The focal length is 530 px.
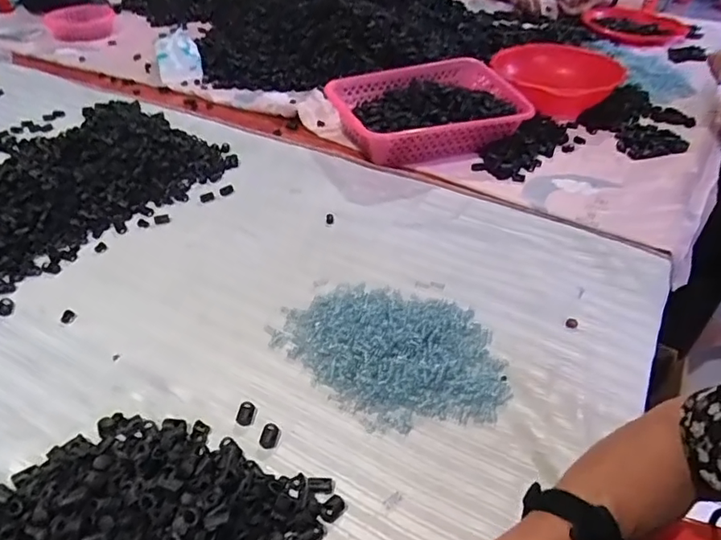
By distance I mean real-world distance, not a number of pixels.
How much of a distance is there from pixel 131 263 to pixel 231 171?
0.231m

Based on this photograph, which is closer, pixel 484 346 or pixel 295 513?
pixel 295 513

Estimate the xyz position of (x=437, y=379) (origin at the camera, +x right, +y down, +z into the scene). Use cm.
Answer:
(7.4, 10.6, 51.2)

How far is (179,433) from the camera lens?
1.492 feet

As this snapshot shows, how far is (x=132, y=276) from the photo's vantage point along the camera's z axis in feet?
2.081

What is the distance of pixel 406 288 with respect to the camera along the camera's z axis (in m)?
0.631

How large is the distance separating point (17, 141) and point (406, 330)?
2.460ft

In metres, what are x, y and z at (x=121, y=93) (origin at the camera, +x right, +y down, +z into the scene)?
(-0.455, -0.336, 1.009)

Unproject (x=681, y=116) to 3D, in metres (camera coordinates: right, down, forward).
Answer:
(0.659, -0.314, 1.089)

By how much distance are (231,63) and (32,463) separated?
862mm

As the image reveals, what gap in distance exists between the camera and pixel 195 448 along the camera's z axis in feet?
1.445

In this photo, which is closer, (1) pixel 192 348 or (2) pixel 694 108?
(1) pixel 192 348

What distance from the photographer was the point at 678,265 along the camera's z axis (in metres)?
0.726

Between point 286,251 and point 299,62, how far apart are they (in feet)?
2.048

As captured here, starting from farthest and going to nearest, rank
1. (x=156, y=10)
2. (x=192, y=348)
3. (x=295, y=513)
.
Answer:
(x=156, y=10), (x=192, y=348), (x=295, y=513)

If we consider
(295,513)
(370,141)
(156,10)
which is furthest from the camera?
(156,10)

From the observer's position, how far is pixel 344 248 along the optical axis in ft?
2.252

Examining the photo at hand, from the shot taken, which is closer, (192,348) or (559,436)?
(559,436)

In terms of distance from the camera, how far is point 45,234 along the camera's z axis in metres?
0.665

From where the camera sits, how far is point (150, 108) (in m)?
0.977

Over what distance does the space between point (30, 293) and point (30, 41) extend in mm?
889

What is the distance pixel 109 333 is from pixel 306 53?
788 millimetres

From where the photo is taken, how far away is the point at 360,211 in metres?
0.758
